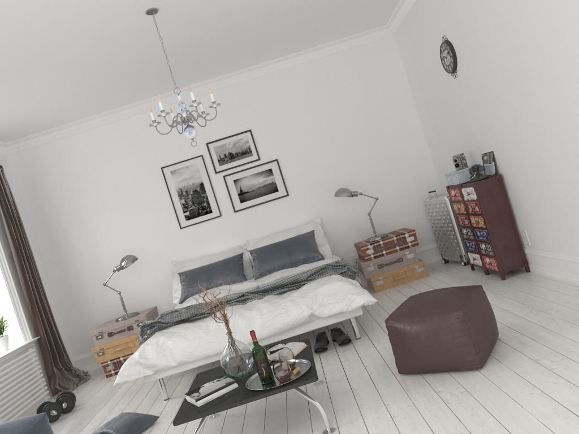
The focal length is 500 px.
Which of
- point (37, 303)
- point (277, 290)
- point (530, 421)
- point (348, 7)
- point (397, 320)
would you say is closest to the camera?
point (530, 421)

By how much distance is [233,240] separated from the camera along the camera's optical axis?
6.34 meters

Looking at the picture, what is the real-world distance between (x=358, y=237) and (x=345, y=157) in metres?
1.02

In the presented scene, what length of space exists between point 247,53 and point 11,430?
429 centimetres

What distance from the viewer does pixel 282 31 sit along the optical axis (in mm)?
5353

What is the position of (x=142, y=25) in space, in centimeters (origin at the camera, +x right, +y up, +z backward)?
(-122, 159, -415)

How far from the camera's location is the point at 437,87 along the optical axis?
5.45m

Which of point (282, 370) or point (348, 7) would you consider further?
point (348, 7)

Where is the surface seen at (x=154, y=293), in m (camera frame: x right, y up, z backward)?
(-1.70, -0.96, -6.33)

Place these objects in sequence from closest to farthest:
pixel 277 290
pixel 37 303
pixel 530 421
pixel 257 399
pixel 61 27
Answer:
pixel 530 421
pixel 257 399
pixel 61 27
pixel 277 290
pixel 37 303

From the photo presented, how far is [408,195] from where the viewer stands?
20.9 feet

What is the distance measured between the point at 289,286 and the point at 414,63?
126 inches

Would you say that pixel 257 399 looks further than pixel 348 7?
No

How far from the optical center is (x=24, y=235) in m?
5.87

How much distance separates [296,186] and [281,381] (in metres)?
3.81

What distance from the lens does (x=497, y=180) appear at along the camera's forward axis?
456cm

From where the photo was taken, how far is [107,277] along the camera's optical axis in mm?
6324

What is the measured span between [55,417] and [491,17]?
506 cm

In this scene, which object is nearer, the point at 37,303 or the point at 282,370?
the point at 282,370

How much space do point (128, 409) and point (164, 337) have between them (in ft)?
2.36

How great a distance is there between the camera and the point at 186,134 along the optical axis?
12.9ft

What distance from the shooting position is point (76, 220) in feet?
20.7

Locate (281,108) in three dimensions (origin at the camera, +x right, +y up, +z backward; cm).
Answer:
(-10, 137, -632)
